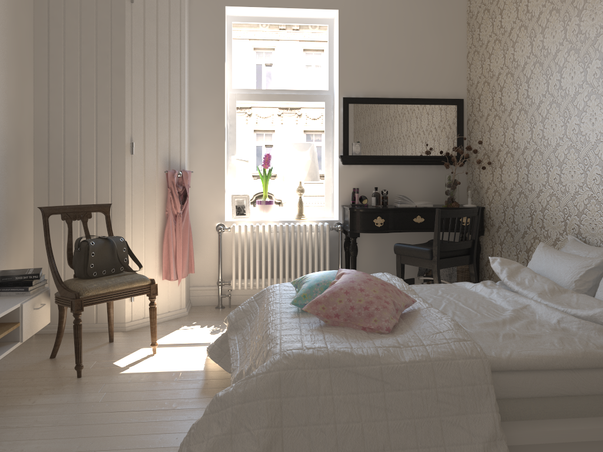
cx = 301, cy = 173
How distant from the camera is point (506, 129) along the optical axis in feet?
12.5

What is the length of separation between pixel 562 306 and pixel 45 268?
3154 mm

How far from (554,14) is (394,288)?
7.12 feet

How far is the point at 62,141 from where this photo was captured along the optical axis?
356cm

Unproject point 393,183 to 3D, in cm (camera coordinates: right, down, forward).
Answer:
(79, 9, 445)

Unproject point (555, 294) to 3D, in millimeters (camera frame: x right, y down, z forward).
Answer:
(1143, 545, 2344)

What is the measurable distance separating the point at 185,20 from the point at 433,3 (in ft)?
6.92

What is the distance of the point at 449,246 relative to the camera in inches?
137

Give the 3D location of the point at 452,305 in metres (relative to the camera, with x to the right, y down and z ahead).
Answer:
(0.69, 0.61, 2.39)

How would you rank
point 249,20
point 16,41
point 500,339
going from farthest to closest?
point 249,20 > point 16,41 > point 500,339

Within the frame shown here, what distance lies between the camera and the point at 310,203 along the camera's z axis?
4632 millimetres

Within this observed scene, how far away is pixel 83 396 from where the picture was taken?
2.54 m

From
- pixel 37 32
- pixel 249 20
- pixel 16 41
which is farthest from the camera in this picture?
pixel 249 20

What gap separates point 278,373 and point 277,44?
3.50 metres

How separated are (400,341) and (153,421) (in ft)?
4.04

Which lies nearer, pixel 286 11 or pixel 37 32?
pixel 37 32

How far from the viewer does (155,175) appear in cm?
378

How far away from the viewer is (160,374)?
2813 mm

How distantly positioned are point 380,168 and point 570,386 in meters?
2.81

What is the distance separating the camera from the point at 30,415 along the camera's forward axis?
2340mm

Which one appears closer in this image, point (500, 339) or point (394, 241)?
point (500, 339)

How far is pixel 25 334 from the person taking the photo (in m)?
2.63

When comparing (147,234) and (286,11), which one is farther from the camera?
(286,11)
